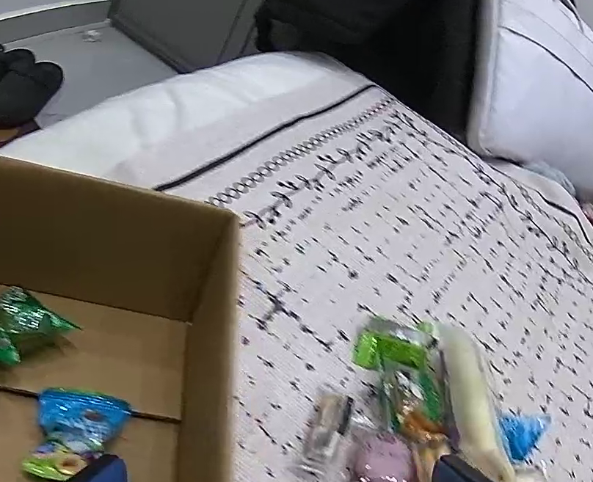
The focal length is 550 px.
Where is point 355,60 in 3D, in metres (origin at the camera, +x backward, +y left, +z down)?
(-0.661, -0.074, -0.229)

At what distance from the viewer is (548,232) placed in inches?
22.59

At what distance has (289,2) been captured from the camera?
0.613 metres

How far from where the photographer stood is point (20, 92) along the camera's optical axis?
102.8cm

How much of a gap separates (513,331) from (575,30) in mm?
508

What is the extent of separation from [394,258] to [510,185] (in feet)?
0.764

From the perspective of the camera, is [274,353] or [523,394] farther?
[523,394]

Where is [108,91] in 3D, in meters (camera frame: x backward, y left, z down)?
(-1.245, 0.447, -0.377)

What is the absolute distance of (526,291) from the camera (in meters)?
0.493

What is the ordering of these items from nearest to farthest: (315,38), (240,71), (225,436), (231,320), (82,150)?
1. (225,436)
2. (231,320)
3. (82,150)
4. (240,71)
5. (315,38)

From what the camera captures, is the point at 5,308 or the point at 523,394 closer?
the point at 5,308

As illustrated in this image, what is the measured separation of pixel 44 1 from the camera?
125.9 centimetres

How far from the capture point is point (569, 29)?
669mm

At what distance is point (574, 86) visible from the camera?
2.241 feet

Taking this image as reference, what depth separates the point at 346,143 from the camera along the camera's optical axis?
535 millimetres

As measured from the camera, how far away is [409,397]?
31.8 centimetres

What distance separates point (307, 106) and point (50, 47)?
1061mm

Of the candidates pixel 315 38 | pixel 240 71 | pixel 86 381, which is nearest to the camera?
pixel 86 381

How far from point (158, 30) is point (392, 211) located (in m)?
1.191

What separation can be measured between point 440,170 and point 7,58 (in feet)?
3.251

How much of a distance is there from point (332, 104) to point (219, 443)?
0.457 metres

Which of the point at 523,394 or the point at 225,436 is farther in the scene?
the point at 523,394

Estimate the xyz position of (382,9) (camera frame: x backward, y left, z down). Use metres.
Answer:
(-0.587, -0.099, -0.270)
